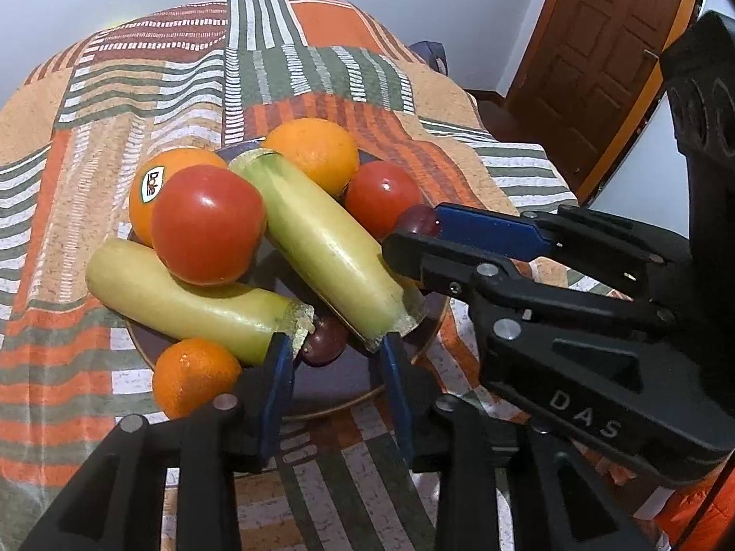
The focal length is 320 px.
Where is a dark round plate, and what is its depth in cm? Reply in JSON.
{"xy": [338, 387], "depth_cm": 13.5}
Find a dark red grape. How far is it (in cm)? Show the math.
Position in the image: (325, 337)
Edges: (313, 366), (338, 320)
Span in the image = √((338 − 313)² + (366 − 320)²) = 52 px
Physical span ≈ 2.4 cm
Depth = focal length × physical span / span in the image = 320 × 2.4 / 52 = 14.8 cm
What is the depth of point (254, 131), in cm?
25.5
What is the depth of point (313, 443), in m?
0.131
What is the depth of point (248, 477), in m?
0.116
